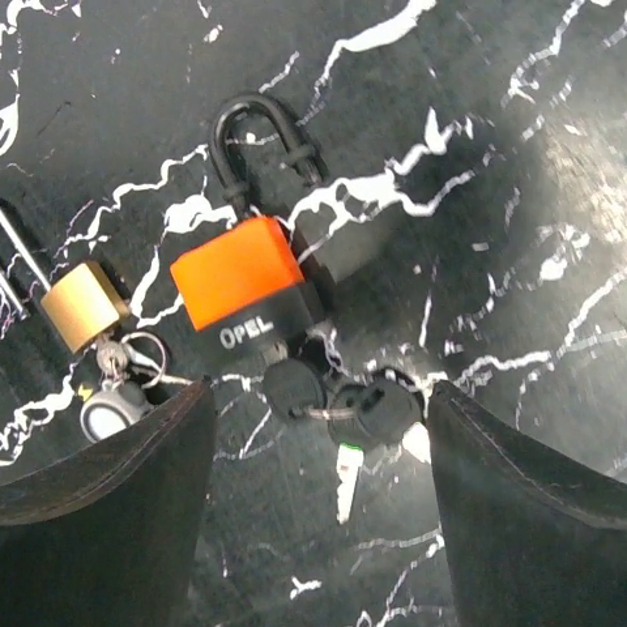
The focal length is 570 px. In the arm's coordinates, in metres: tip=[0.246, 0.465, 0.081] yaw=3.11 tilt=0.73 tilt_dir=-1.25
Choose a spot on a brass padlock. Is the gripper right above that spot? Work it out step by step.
Brass padlock: pixel (82, 301)
Spot straight below the gripper: (369, 341)
Offset right in the picture ~ -0.112 m
Offset up in the picture ~ 0.011 m
Picture right, in the arm's axes = (cos(yaw), sin(yaw)) = (cos(3.11), sin(3.11)) = (-1.000, 0.032)
Picture up, in the arm's axes = (-sin(yaw), cos(yaw)) = (-0.032, -1.000)
Move = offset right * picture right + offset up * picture up = -0.112 * (-1.000, 0.032) + 0.011 * (-0.032, -1.000) = (0.112, -0.015) m
New position = tip + move = (0.246, 0.465) + (0.112, -0.015) = (0.358, 0.450) m
Length of the move = sqrt(0.112**2 + (-0.015)**2) = 0.113 m
Lined up (within 0.02 m)? 0.113 >= 0.02, so no
